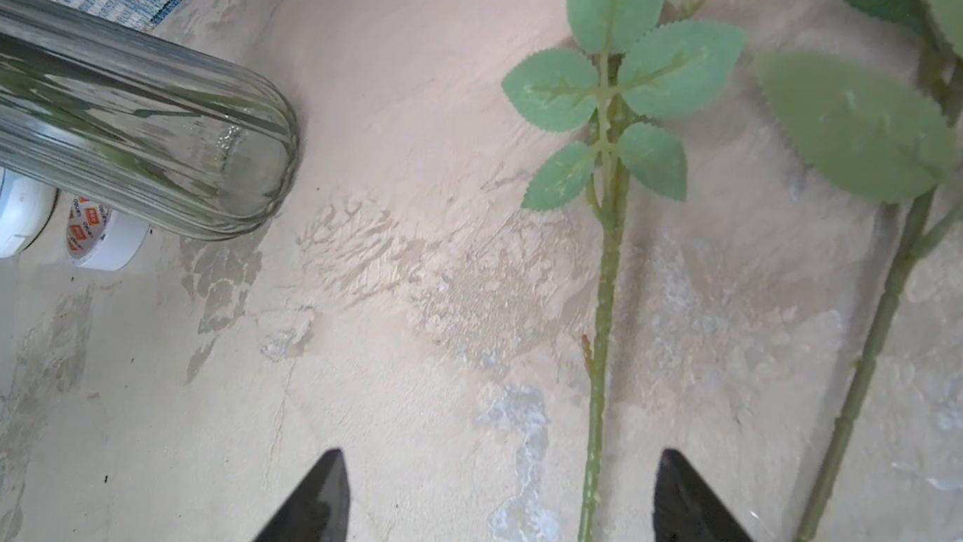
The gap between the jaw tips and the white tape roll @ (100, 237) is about 423 millimeters.
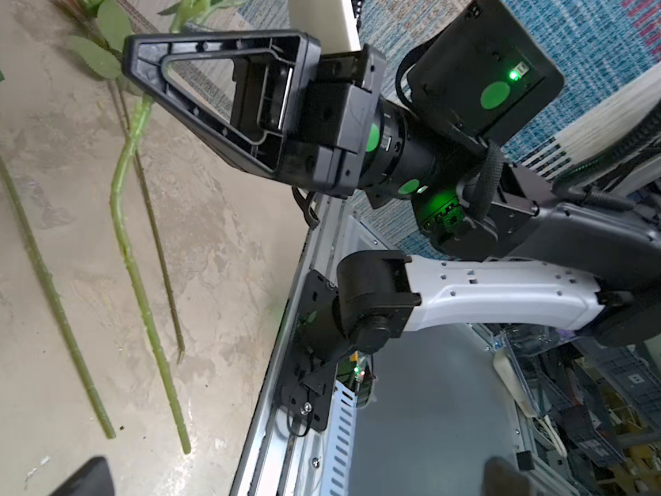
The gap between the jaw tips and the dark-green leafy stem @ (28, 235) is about 324 millimeters.
